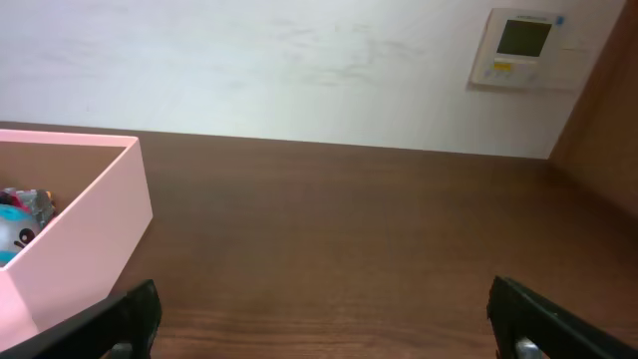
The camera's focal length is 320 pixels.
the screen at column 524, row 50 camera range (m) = 0.551
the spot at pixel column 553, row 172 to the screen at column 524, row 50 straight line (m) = 0.246
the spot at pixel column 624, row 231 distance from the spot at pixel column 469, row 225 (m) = 0.244
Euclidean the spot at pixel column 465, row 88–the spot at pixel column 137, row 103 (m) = 0.594
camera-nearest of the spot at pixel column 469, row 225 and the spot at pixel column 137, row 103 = spot at pixel column 469, row 225
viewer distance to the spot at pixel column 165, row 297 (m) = 0.286
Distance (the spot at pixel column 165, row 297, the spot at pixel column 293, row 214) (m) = 0.176
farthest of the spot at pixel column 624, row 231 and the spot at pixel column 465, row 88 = spot at pixel column 465, row 88
